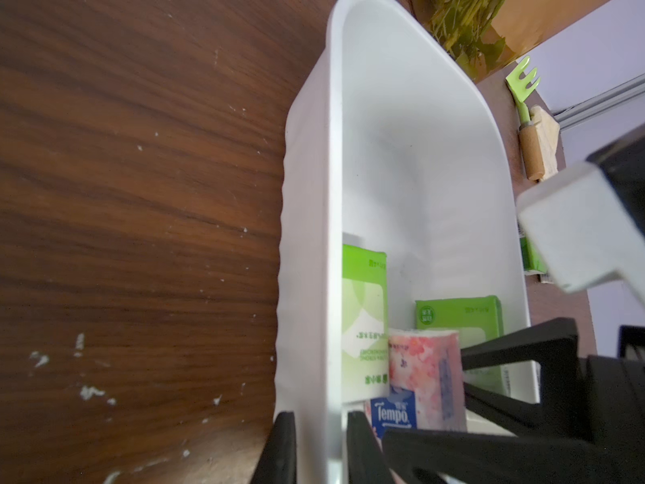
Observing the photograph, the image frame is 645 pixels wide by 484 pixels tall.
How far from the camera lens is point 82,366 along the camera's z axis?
9.6 cm

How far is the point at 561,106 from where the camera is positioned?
2.137 ft

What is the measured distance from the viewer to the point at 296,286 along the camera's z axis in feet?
0.388

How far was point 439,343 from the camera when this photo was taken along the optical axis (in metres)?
0.134

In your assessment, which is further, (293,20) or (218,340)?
(293,20)

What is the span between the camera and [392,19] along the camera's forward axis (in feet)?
0.481

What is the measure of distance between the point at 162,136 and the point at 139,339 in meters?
0.084

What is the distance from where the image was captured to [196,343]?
0.389 feet

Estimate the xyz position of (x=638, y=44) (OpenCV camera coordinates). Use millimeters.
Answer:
(588, -342, 520)

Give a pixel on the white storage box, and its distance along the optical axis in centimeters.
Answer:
[401, 168], 22.7 centimeters

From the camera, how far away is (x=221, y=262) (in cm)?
13.3

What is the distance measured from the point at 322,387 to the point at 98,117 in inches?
5.22

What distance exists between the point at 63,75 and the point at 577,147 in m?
0.899

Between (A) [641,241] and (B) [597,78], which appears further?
(B) [597,78]

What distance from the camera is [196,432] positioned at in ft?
0.364

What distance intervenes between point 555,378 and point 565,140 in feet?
2.546

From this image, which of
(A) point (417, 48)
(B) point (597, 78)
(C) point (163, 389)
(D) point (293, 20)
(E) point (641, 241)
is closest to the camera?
(E) point (641, 241)

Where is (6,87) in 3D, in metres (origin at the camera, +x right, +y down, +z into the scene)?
(-0.111, -0.051, 0.103)
